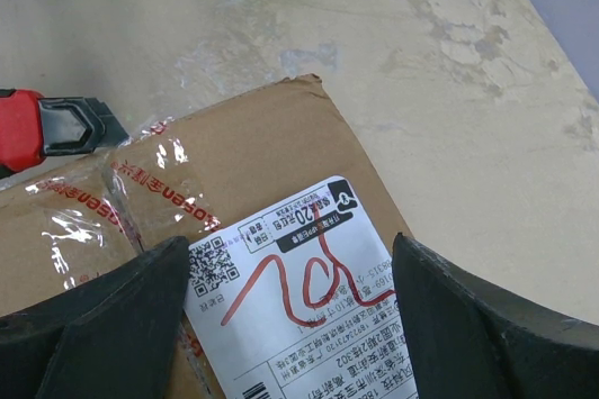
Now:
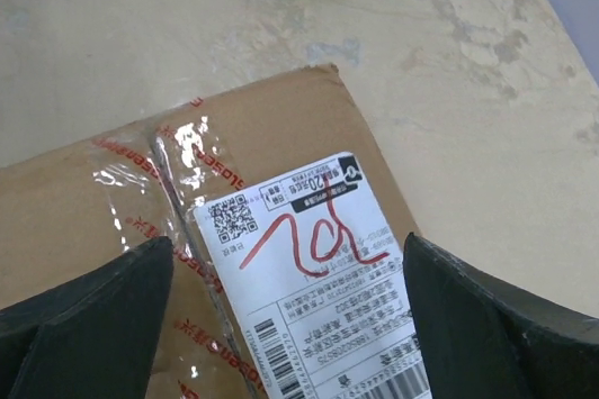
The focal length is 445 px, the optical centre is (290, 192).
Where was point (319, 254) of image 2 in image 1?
[313, 299]
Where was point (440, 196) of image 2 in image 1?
[432, 204]
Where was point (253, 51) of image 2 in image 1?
[224, 61]
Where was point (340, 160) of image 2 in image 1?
[330, 185]
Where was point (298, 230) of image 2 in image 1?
[287, 273]
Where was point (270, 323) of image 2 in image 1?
[261, 387]
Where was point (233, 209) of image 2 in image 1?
[209, 255]
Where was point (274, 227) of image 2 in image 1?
[258, 272]
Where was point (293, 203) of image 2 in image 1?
[279, 242]
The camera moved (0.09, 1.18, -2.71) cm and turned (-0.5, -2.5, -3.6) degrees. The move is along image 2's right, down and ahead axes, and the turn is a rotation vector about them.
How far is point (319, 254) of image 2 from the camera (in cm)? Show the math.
Match in image 1: (313, 299)
Lens distortion: small
With the camera's turn undone = (313, 299) rotated by (0.5, 2.5, 3.6) degrees = (326, 297)
Shift in y = 297 - 254 = 43 px
Pixels from centre = 297 - 192 = 105 px
Depth = (focal length * move down - pixels from centre * move ahead) / shift = (445 * 1.18 - 105 * (-2.71)) / 43 = (525.1 - (-284.55)) / 43 = 809.65 / 43 = 18.8 cm
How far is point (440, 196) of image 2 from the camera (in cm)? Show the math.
Match in image 1: (432, 204)
Lens distortion: small
With the camera's turn undone = (432, 204) rotated by (0.5, 2.5, 3.6) degrees = (453, 210)
Shift in y = 210 - 196 = 14 px
Pixels from centre = 210 - 192 = 18 px
Depth = (focal length * move down - pixels from centre * move ahead) / shift = (445 * 1.18 - 18 * (-2.71)) / 14 = (525.1 - (-48.78)) / 14 = 573.88 / 14 = 41.0 cm
